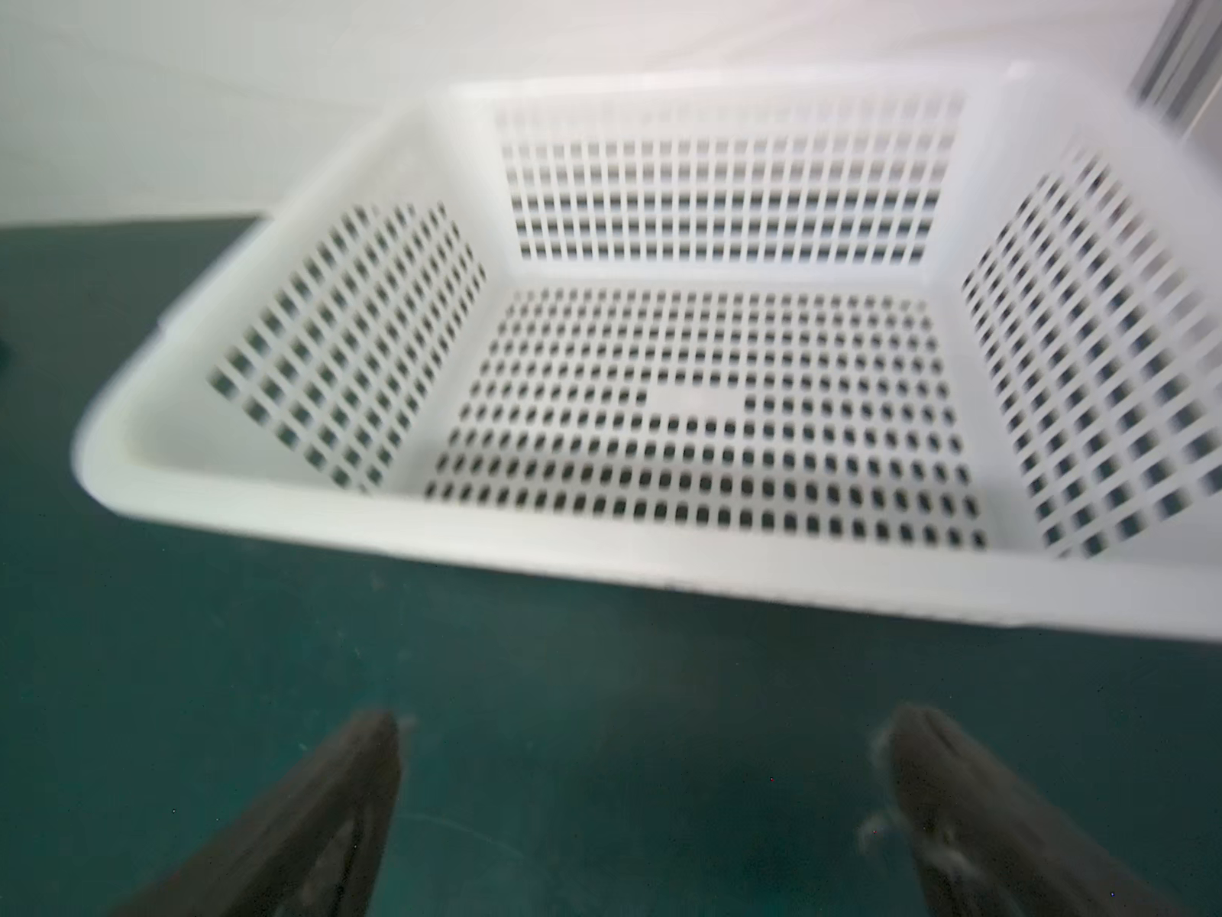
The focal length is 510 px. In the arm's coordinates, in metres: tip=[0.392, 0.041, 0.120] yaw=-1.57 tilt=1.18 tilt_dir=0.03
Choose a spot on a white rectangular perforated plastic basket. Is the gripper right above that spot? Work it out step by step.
White rectangular perforated plastic basket: at (877, 338)
Going straight down, the gripper lands at: (658, 836)
Gap right in the image ≈ 0.136 m
Gap up in the image ≈ 0.223 m
Image right, in the arm's axes = (cos(yaw), sin(yaw)) = (cos(-1.57), sin(-1.57)) = (0.001, -1.000)
Image up, in the arm's axes = (-sin(yaw), cos(yaw)) = (1.000, 0.001)
Move = gap right · image right + gap up · image up = 0.136 · (0.001, -1.000) + 0.223 · (1.000, 0.001) = (0.223, -0.136) m
New position = tip + move = (0.392, 0.041) + (0.223, -0.136) = (0.615, -0.095) m
Distance to move = √(0.223² + (-0.136)²) = 0.261 m
Lined up (within 0.02 m)? 0.261 ≥ 0.02, so no
